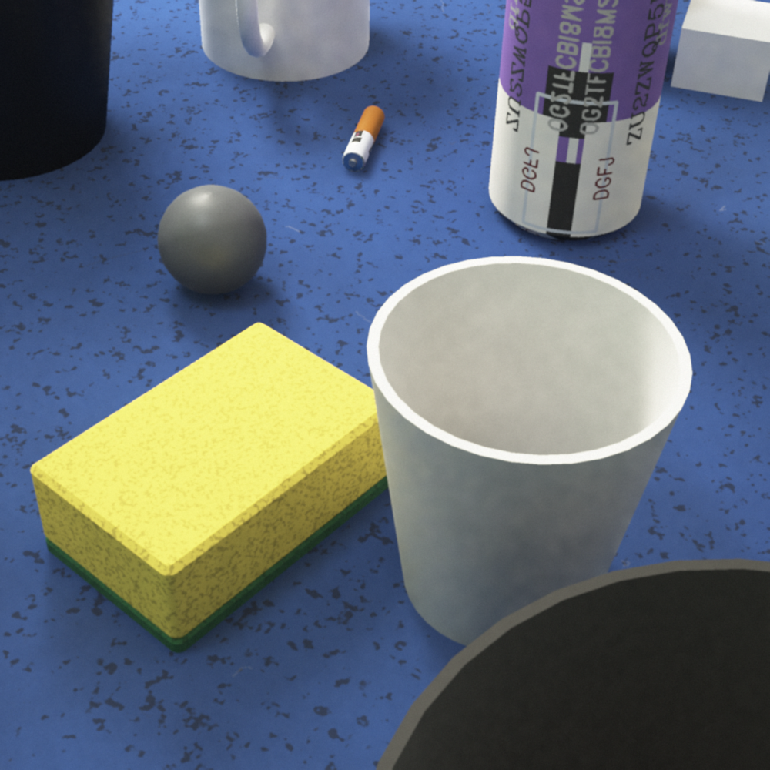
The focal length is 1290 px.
Estimate the camera's range to the sponge at pixel 212,483. [metres]
about 0.383 m
Depth estimate for the spot at pixel 572,523, please. [metres]
about 0.337 m
how far away is the ball at pixel 212,239 from the camera in this shot
[metres]
about 0.486 m
How far away does the cup at pixel 523,394 sit from the point where this was shot? [metres]
about 0.403 m
Need to know how much deeper the battery at pixel 363,138 is than the spot at pixel 725,594. [metres]
about 0.298 m
depth of the spot at pixel 200,24 relative to the spot at pixel 620,758, how much more
[metres]
about 0.367 m
